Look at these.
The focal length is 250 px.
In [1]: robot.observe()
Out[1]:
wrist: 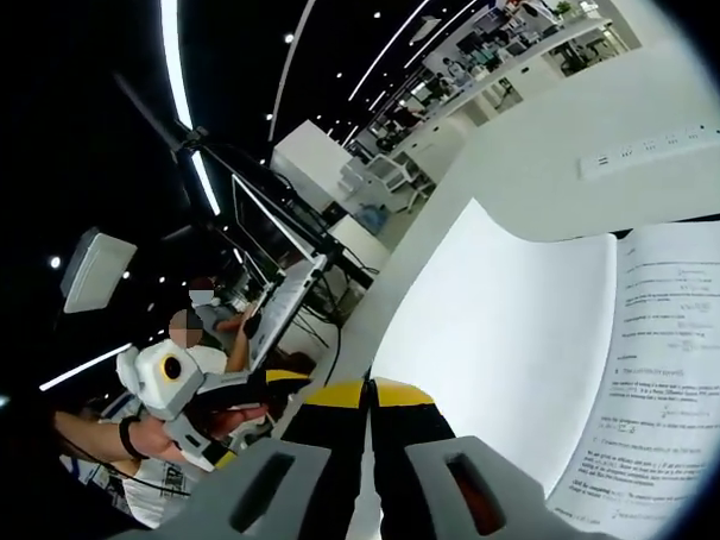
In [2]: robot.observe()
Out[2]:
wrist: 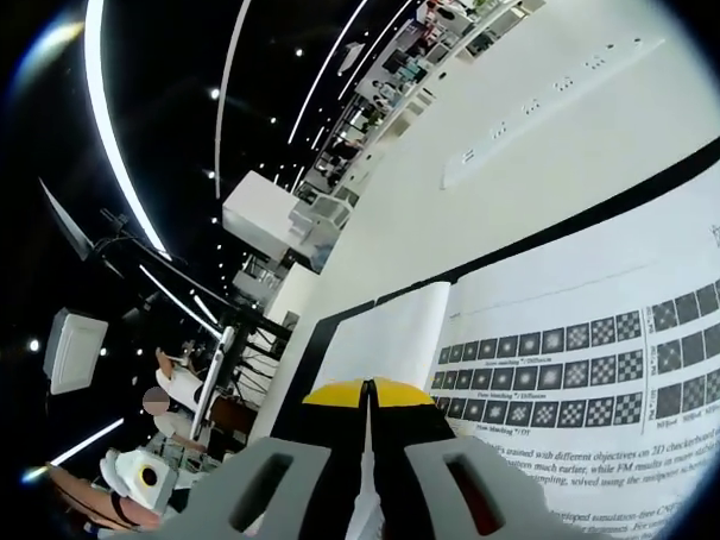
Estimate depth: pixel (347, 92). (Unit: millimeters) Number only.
4695

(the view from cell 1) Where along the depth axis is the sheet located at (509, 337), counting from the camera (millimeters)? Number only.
188

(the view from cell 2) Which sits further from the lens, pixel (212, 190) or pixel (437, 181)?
pixel (212, 190)

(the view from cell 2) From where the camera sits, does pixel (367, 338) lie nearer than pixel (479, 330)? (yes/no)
no

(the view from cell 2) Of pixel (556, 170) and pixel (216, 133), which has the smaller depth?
pixel (556, 170)

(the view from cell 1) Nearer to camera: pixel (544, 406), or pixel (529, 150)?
pixel (544, 406)

